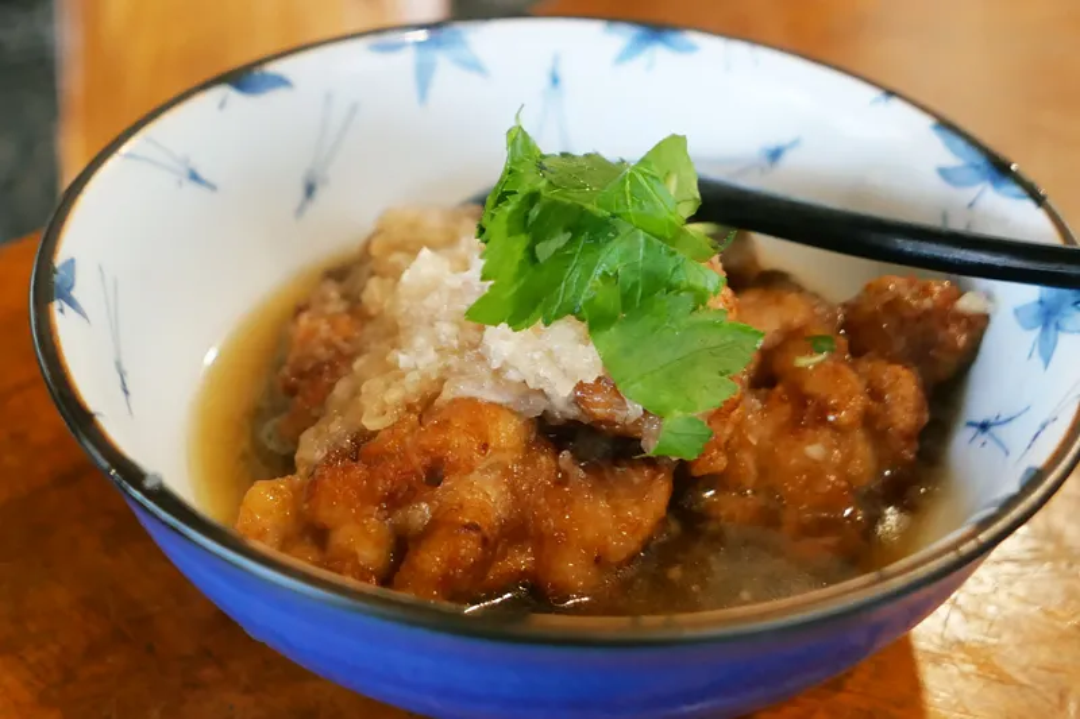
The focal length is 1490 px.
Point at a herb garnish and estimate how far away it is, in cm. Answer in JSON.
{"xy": [616, 275], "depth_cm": 21.5}
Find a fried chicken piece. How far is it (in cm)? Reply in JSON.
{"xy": [465, 509], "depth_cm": 21.5}
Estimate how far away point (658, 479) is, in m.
0.228
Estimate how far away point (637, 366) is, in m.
0.215
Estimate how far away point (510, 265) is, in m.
0.220
